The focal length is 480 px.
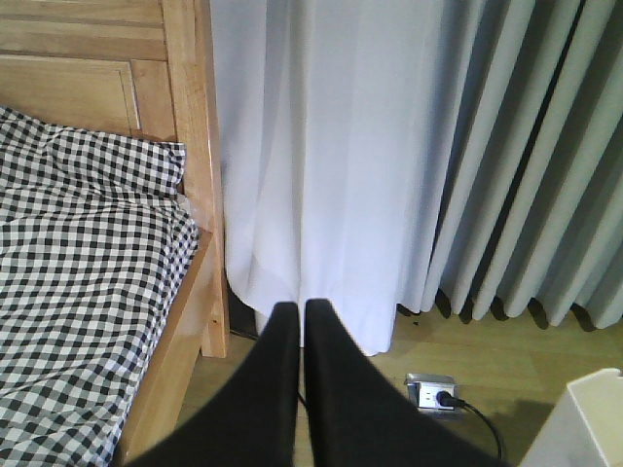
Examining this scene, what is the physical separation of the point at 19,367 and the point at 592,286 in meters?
1.383

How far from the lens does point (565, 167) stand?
44.25 inches

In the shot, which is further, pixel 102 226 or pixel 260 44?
pixel 260 44

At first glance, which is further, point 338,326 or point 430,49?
point 430,49

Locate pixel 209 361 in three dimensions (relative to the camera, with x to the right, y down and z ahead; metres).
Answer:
(-0.234, 0.381, 1.244)

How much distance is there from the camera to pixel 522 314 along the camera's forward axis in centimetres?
143.7

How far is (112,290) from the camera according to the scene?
27.19 inches

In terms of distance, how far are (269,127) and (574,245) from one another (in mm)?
852

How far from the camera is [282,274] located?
1098 millimetres

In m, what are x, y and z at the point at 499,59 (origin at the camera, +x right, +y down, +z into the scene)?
(0.397, -0.306, 0.972)

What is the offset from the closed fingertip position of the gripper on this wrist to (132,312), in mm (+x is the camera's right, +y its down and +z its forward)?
(-234, 109, 554)

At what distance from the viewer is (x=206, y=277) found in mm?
1004

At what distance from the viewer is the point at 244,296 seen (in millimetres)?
1096

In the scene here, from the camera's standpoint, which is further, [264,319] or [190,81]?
[264,319]

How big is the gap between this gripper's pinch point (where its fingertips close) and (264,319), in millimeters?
1111

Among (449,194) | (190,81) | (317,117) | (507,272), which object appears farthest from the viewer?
(507,272)

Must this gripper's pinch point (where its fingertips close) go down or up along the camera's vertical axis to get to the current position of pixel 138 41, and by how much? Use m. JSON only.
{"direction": "up", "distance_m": 0.317}

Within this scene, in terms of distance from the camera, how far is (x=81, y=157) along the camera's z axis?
0.870 metres

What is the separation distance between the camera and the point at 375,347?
122.4 cm

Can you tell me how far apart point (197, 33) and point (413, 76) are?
1.307 feet

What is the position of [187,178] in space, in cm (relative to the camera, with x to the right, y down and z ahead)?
(-22.2, -6.8, 94.6)

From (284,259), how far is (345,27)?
0.501m

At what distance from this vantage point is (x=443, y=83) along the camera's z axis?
101.5 cm

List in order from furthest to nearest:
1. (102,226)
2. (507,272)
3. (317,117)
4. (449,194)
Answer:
(507,272) > (449,194) > (317,117) > (102,226)

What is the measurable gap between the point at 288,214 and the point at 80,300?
47.9 cm

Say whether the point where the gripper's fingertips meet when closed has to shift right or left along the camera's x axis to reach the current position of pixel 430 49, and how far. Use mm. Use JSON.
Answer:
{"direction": "right", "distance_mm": 236}

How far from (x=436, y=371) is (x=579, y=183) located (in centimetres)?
57.8
